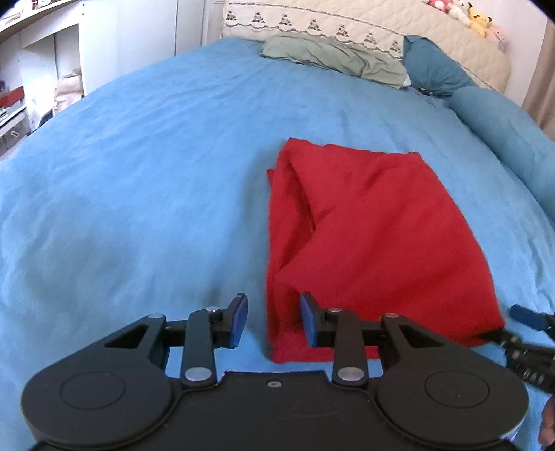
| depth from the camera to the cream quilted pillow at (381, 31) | 93 centimeters |
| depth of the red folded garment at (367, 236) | 19 centimeters |
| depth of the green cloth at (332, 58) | 84 centimeters |
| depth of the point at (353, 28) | 96 centimeters |
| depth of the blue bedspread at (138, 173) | 25 centimeters |
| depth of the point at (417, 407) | 4 centimeters |
